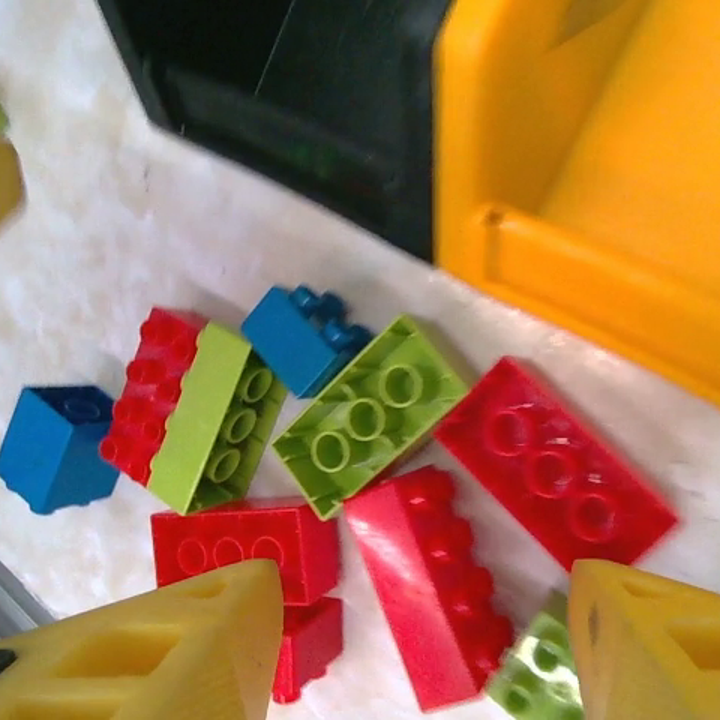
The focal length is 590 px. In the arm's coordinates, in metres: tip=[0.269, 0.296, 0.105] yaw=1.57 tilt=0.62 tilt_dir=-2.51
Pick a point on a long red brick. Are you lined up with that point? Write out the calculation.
Long red brick: pixel (555, 480)
Where the gripper would land if lowered vertically: (530, 501)
Gap right in the image ~ 0.007 m
Gap up in the image ~ 0.006 m
Image right, in the arm's axes = (cos(yaw), sin(yaw)) = (cos(1.57), sin(1.57)) = (0.001, 1.000)
Image up, in the arm's axes = (-sin(yaw), cos(yaw)) = (-1.000, 0.001)
Move = gap right * image right + gap up * image up = 0.007 * (0.001, 1.000) + 0.006 * (-1.000, 0.001) = (-0.006, 0.007) m
Target = tip + move = (0.269, 0.296) + (-0.006, 0.007) = (0.263, 0.303) m
Length of the move = sqrt((-0.006)**2 + 0.007**2) = 0.009 m
Lined up (within 0.02 m)? 0.009 < 0.02, so yes
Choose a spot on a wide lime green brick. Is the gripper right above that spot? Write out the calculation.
Wide lime green brick: pixel (369, 413)
Where the gripper would land if lowered vertically: (530, 501)
Gap right in the image ~ -0.051 m
Gap up in the image ~ 0.024 m
Image right, in the arm's axes = (cos(yaw), sin(yaw)) = (cos(1.57), sin(1.57)) = (0.001, 1.000)
Image up, in the arm's axes = (-sin(yaw), cos(yaw)) = (-1.000, 0.001)
Move = gap right * image right + gap up * image up = -0.051 * (0.001, 1.000) + 0.024 * (-1.000, 0.001) = (-0.024, -0.051) m
Target = tip + move = (0.269, 0.296) + (-0.024, -0.051) = (0.245, 0.245) m
Length of the move = sqrt((-0.024)**2 + (-0.051)**2) = 0.056 m
Lined up (within 0.02 m)? 0.056 >= 0.02, so no
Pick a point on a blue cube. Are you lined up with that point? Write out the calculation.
Blue cube: pixel (51, 441)
Where the gripper would land if lowered vertically: (530, 501)
Gap right in the image ~ -0.177 m
Gap up in the image ~ 0.013 m
Image right, in the arm's axes = (cos(yaw), sin(yaw)) = (cos(1.57), sin(1.57)) = (0.001, 1.000)
Image up, in the arm's axes = (-sin(yaw), cos(yaw)) = (-1.000, 0.001)
Move = gap right * image right + gap up * image up = -0.177 * (0.001, 1.000) + 0.013 * (-1.000, 0.001) = (-0.013, -0.177) m
Target = tip + move = (0.269, 0.296) + (-0.013, -0.177) = (0.256, 0.119) m
Length of the move = sqrt((-0.013)**2 + (-0.177)**2) = 0.177 m
Lined up (within 0.02 m)? 0.177 >= 0.02, so no
